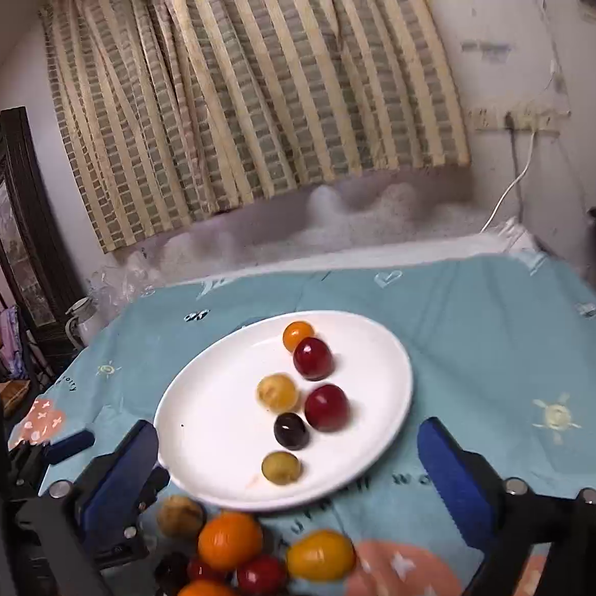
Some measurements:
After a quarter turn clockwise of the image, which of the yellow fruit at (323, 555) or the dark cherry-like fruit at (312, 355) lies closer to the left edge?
the yellow fruit
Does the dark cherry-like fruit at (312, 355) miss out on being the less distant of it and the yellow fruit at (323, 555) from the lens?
yes
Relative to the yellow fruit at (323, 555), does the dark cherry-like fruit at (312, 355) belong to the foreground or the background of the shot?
the background
